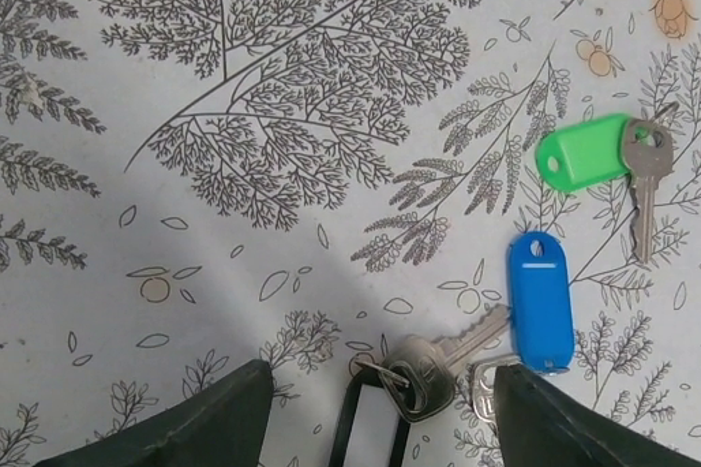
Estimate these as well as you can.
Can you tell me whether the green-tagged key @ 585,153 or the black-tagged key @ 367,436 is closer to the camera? black-tagged key
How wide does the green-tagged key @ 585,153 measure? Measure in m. 0.022
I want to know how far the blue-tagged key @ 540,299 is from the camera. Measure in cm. 17.5
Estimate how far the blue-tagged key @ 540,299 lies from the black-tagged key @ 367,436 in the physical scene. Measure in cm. 7.2
